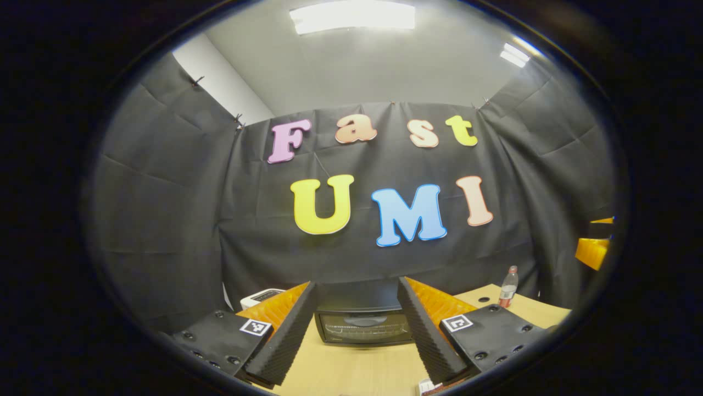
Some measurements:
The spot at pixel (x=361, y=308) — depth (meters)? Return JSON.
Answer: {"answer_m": 0.419}
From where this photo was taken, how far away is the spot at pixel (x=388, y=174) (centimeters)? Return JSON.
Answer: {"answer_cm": 95.0}
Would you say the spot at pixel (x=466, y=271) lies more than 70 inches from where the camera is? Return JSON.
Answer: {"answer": false}
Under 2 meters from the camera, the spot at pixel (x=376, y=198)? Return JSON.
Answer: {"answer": true}
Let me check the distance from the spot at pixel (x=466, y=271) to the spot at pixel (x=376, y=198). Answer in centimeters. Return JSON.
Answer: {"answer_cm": 68.0}
